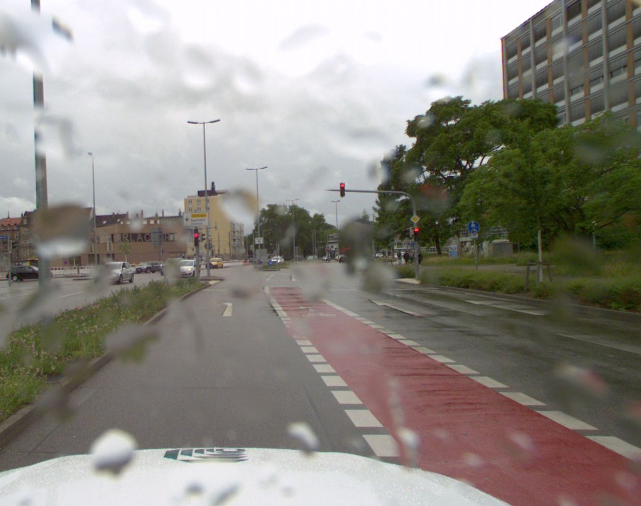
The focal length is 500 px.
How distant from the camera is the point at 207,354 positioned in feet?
25.2

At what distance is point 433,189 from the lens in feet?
207

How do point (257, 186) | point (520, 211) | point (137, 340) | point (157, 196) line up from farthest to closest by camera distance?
point (257, 186) → point (157, 196) → point (520, 211) → point (137, 340)

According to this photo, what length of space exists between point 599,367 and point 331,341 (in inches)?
148

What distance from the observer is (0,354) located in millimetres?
6060

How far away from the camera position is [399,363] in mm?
7520

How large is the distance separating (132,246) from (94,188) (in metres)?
21.1

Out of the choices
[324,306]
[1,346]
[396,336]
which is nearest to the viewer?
[1,346]

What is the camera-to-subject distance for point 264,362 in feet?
24.1

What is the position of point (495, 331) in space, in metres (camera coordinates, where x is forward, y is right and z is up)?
(10.83, 3.20, -1.53)

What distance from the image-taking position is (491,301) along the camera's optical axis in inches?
697

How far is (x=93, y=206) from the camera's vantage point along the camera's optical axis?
46.8 metres

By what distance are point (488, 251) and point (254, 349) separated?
47.8 m

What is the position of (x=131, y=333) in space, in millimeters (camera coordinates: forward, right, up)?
(8916, -3640, -1528)

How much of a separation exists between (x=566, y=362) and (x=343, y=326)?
14.2 feet

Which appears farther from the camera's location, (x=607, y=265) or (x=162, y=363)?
(x=607, y=265)

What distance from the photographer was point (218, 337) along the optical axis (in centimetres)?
946

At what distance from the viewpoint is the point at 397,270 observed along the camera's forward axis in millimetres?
35333

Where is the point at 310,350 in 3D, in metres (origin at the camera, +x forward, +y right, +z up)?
(8.26, -0.25, -1.58)

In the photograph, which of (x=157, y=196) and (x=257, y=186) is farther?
(x=257, y=186)

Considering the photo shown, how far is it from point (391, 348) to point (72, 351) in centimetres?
515

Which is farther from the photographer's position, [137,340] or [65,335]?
[137,340]

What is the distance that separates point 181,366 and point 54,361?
1.80 meters
